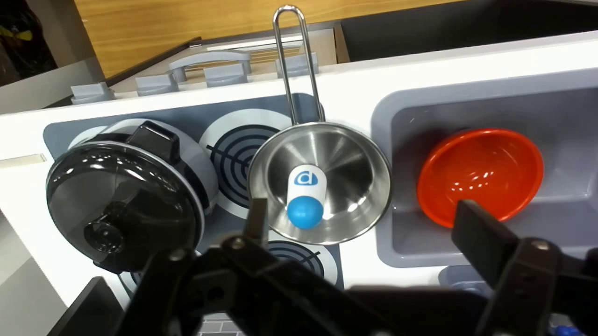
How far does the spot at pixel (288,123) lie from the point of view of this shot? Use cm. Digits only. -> 28.5
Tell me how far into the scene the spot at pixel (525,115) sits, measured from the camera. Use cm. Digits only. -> 34.1
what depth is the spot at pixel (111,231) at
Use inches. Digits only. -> 9.7
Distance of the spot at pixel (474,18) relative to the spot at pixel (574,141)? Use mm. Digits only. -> 391
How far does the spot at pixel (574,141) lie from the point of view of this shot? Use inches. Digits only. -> 13.8
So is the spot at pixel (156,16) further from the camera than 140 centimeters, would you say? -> no
